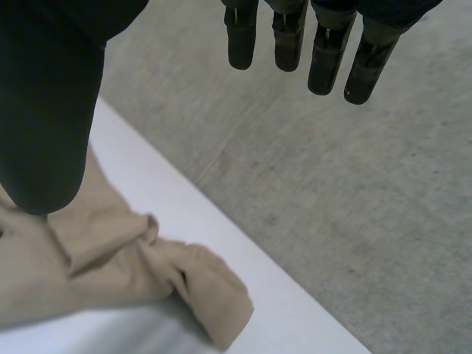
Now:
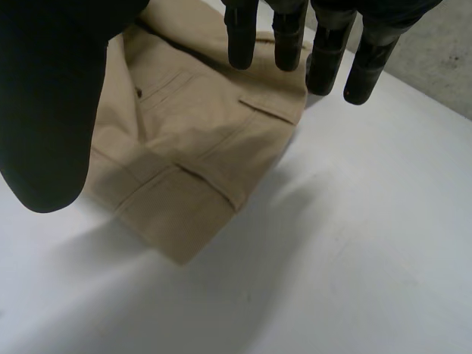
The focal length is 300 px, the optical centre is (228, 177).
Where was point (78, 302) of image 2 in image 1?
out of view
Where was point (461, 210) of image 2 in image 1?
out of view
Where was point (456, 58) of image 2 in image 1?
[273, 218]
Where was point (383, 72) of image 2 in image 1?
[223, 216]
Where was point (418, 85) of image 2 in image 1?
[248, 232]
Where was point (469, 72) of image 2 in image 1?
[281, 231]
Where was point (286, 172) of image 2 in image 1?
out of view
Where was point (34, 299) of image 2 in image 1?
out of view
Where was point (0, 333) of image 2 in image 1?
out of view
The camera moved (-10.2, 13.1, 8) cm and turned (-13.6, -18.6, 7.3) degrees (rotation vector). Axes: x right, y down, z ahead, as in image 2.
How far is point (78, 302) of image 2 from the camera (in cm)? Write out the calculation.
In image 1: out of view, so can't triangulate
Estimated depth ~ 12.2 cm
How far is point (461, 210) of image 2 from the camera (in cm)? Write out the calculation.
In image 1: out of view, so can't triangulate
Estimated depth ~ 28.0 cm
